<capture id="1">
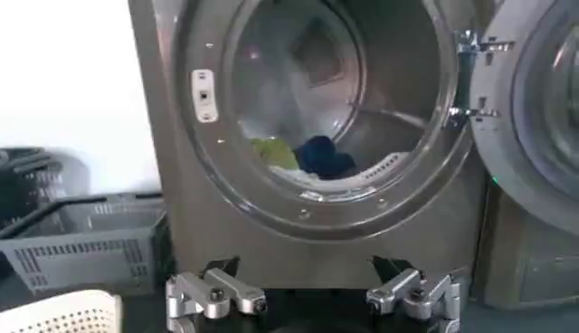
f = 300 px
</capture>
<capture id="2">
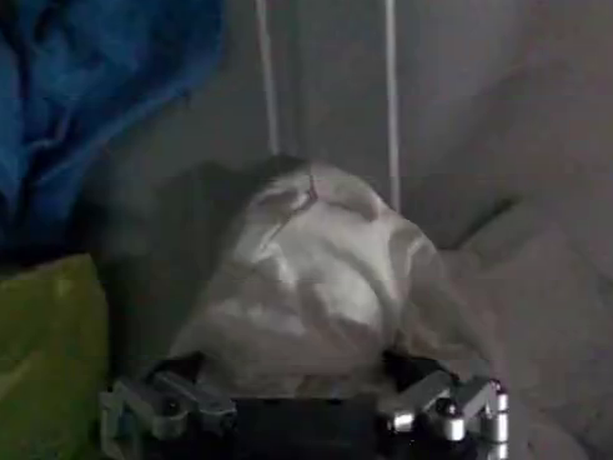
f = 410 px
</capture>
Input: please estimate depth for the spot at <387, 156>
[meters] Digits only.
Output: 0.209
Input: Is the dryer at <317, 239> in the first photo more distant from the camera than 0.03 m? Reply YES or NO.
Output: YES
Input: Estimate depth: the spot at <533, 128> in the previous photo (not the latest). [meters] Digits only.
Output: 0.076
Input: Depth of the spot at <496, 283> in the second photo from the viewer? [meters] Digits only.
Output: 0.207
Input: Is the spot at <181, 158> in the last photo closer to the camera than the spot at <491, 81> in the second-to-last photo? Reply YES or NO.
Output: NO
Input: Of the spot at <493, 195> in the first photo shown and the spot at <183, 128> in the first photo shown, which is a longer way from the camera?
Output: spot at <493, 195> in the first photo shown
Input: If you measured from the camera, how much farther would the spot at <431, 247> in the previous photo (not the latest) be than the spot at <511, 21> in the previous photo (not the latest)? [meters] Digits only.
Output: 0.027
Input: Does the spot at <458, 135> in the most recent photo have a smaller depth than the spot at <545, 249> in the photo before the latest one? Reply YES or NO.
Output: NO
